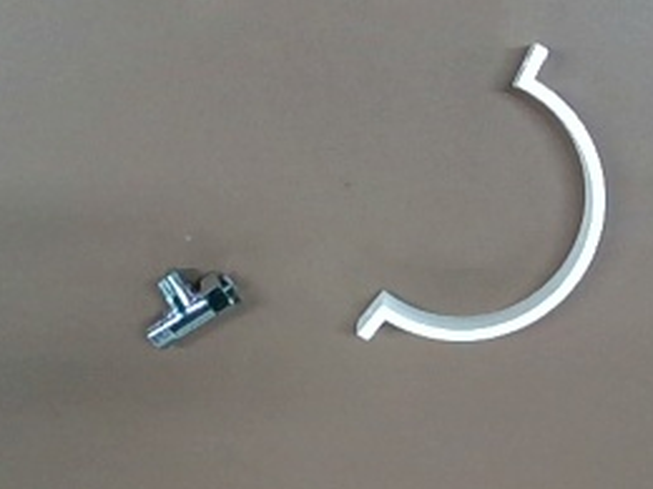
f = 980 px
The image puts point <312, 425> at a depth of 23.6 inches.
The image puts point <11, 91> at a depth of 22.5 inches.
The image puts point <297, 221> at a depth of 22.7 inches.
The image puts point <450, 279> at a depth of 22.7 inches.
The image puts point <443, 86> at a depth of 21.9 inches.
